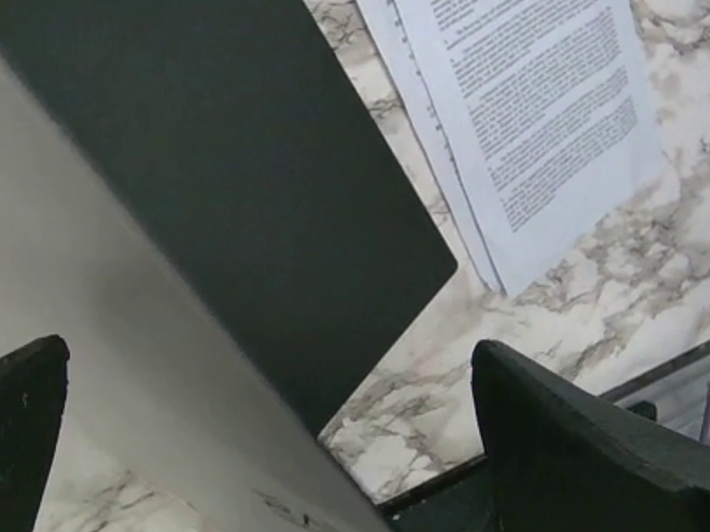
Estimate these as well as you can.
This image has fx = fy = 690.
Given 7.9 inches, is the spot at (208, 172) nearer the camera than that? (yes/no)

no

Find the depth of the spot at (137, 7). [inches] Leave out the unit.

13.2

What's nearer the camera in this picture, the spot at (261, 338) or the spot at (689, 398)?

spot at (261, 338)

